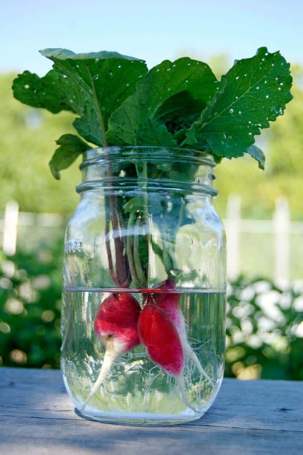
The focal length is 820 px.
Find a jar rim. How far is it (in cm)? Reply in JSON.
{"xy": [146, 155], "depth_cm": 49.8}
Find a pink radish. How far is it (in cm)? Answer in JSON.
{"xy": [115, 332], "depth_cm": 48.6}
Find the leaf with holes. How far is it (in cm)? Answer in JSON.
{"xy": [244, 105], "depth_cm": 50.9}
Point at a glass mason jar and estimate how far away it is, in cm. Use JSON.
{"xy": [145, 287], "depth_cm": 48.8}
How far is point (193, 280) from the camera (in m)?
0.507
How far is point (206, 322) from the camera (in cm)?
51.2
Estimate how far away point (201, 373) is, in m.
0.502
